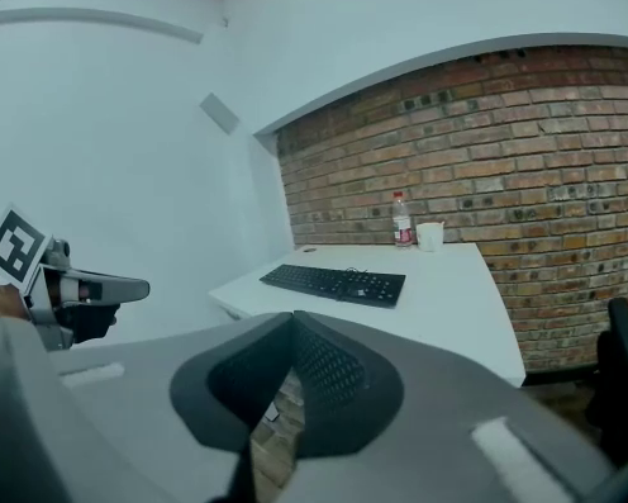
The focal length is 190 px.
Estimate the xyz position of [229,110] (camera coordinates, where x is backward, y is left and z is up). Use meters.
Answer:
(-0.748, 0.416, 0.700)

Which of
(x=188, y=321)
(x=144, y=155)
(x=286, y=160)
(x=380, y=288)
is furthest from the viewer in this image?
(x=286, y=160)

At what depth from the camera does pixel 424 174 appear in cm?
64.6

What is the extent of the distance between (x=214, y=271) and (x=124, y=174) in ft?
2.010

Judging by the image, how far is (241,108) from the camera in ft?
2.577

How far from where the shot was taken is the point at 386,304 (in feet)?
1.319

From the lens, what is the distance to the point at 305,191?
966 mm

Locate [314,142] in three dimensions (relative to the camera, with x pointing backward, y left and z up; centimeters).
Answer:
(-84.7, -1.1, 53.1)

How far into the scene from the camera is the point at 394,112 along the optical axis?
2.024 ft

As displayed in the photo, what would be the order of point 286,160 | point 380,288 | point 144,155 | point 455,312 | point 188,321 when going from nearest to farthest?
point 455,312, point 380,288, point 144,155, point 188,321, point 286,160

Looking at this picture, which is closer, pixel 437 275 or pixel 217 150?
pixel 437 275

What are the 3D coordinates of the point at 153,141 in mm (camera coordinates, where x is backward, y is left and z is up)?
(-590, 708, 471)

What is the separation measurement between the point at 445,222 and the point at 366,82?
60.7cm

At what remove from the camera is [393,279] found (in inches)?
18.55

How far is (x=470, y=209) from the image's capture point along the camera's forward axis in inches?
23.47

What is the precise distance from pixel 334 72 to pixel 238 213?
82.3 centimetres

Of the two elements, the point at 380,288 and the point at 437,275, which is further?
the point at 437,275

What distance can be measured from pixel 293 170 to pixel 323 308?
0.780 meters

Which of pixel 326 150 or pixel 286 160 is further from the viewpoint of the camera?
pixel 286 160

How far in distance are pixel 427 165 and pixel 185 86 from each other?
121.4 cm

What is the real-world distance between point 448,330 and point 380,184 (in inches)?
24.21

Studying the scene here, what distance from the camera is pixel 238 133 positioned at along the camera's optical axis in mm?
839

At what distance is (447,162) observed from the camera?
23.12 inches
